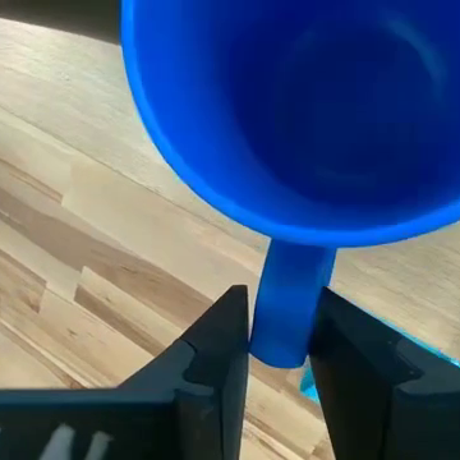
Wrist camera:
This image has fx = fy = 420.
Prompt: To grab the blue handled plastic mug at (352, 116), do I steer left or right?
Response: Right

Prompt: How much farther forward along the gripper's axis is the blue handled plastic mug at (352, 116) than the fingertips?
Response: 0.037 metres

